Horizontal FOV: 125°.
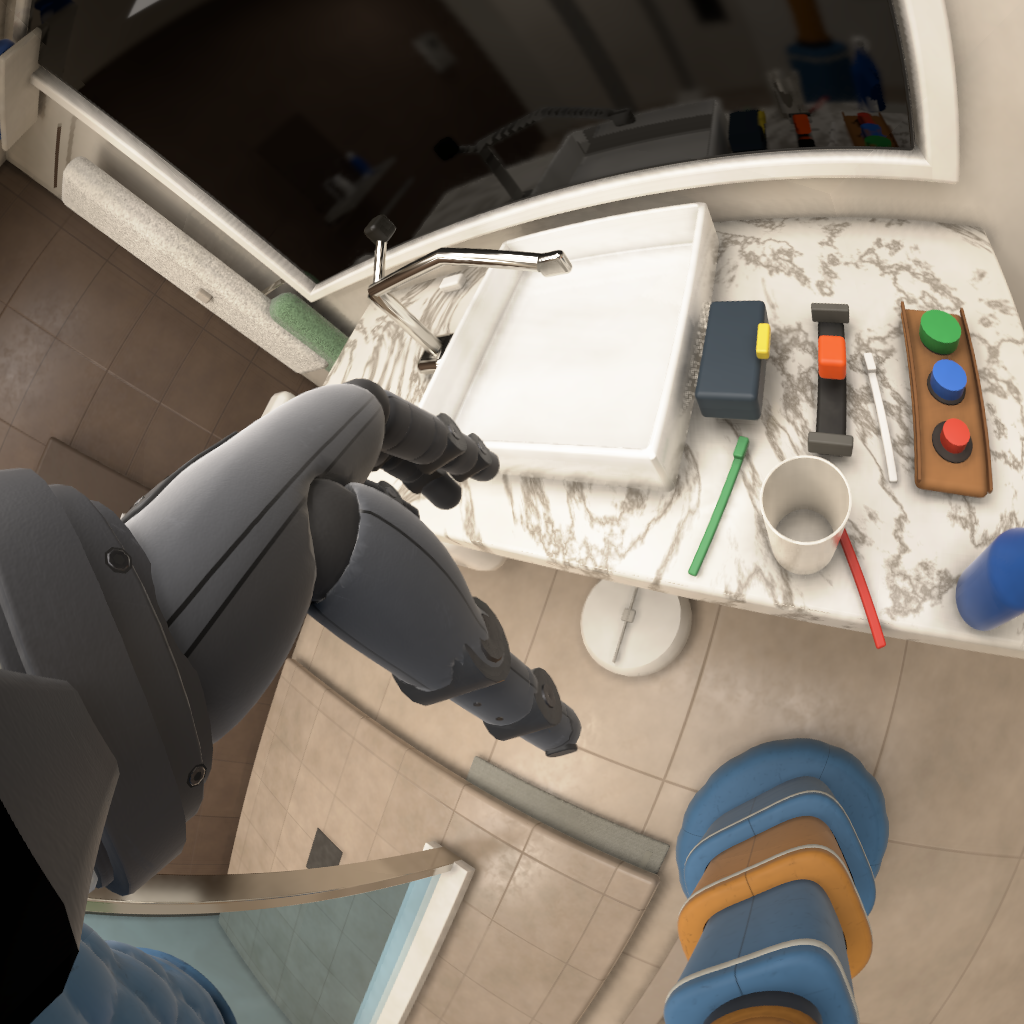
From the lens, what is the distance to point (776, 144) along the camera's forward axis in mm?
483

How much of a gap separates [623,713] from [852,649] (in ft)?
2.36

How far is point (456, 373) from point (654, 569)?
0.52 metres

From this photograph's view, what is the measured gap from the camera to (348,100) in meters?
0.62

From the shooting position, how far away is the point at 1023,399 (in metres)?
0.33

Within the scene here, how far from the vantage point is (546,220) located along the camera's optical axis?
34.66 inches

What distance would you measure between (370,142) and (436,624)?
3.398 feet

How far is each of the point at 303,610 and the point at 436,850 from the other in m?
1.70

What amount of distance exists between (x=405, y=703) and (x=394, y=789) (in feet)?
1.21

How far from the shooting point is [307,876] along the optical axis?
2.897 feet

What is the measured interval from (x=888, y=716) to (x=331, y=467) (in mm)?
1451

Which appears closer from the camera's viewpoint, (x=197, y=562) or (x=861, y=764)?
(x=197, y=562)

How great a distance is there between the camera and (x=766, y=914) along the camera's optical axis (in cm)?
35.8

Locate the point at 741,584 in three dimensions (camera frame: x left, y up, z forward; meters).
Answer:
(-0.261, -0.082, 0.487)

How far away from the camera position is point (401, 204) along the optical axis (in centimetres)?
88.8

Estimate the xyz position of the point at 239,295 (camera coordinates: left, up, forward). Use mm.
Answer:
(905, 719, 1266)

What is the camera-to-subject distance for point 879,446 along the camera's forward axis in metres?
0.44

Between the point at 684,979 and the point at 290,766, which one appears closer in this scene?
the point at 684,979

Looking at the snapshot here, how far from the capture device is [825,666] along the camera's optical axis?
1067mm

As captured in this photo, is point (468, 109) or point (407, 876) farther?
point (407, 876)

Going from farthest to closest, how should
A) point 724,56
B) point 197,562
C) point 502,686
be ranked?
point 724,56
point 502,686
point 197,562

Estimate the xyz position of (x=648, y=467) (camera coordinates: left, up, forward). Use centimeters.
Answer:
(-16.1, 5.2, 53.6)

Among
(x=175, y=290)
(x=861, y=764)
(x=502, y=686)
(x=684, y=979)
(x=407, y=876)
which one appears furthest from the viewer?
(x=175, y=290)
